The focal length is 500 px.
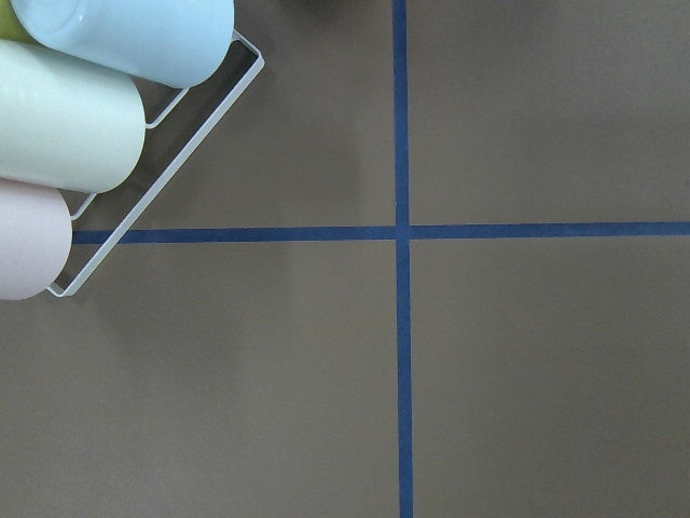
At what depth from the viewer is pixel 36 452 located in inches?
14.56

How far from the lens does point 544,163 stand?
360mm

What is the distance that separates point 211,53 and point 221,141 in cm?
10.0

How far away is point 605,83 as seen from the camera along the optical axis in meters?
0.359

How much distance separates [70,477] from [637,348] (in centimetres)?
42.4

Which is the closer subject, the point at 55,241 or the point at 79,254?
the point at 55,241

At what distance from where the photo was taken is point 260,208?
366 mm

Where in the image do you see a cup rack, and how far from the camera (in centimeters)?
(181, 158), 36.0 centimeters

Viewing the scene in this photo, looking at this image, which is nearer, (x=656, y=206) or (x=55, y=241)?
(x=55, y=241)

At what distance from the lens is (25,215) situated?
25.6cm

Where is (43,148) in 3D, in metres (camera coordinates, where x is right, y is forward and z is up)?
(-0.145, 0.240, 0.054)

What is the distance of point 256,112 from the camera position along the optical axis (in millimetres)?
365

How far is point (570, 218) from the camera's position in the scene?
360 mm

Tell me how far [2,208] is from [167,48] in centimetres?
11.4

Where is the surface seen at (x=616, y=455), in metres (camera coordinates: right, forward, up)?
(0.195, 0.359, -0.139)

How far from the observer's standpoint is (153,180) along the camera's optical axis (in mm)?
365

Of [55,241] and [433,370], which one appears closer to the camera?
[55,241]

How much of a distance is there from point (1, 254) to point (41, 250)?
2.0cm
